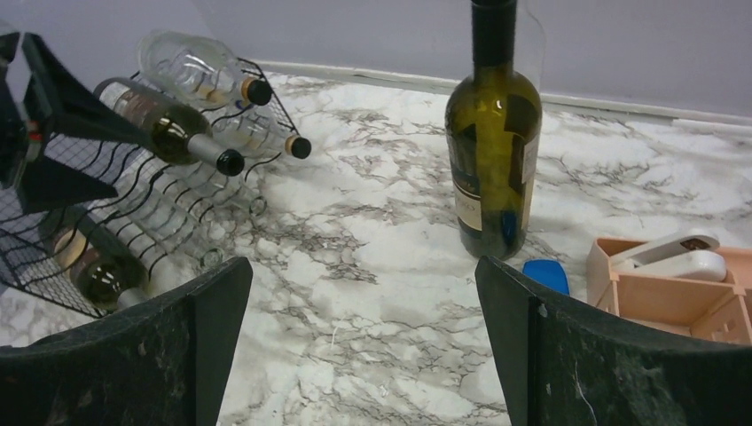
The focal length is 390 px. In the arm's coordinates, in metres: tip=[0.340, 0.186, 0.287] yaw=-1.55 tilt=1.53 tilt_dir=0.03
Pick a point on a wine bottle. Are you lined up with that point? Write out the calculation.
Wine bottle: pixel (494, 110)
Spot straight below the gripper: (437, 409)
Gap right in the image ≈ 0.077 m
Gap up in the image ≈ 0.154 m
Image right, in the arm's axes = (cos(yaw), sin(yaw)) = (cos(-1.55), sin(-1.55)) = (0.021, -1.000)
Image up, in the arm's axes = (-sin(yaw), cos(yaw)) = (1.000, 0.021)
Move = gap right × image right + gap up × image up = 0.077 × (0.021, -1.000) + 0.154 × (1.000, 0.021) = (0.156, -0.074) m
New position = tip + move = (0.340, 0.186) + (0.156, -0.074) = (0.496, 0.112) m
Length of the move = √(0.156² + (-0.074)²) = 0.173 m
Lined up (within 0.02 m)? 0.173 ≥ 0.02, so no
